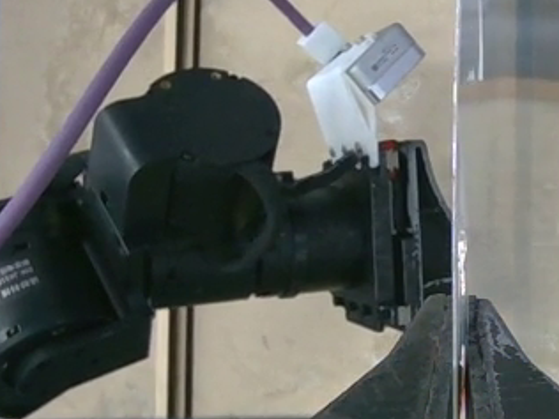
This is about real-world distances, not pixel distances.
The point at (322,303) and the point at (223,144) are 28.1 centimetres apart.
The distance from the camera to the point at (361,223) comes out to 39.1 centimetres.
In this image, the depth of the point at (423,221) is roughly 39.7 centimetres.
Comparing the point at (322,303) and the point at (305,239), the smaller distance from the camera belongs to the point at (305,239).
Relative to the camera, the point at (50,269) sits at a depth of 33.7 centimetres.
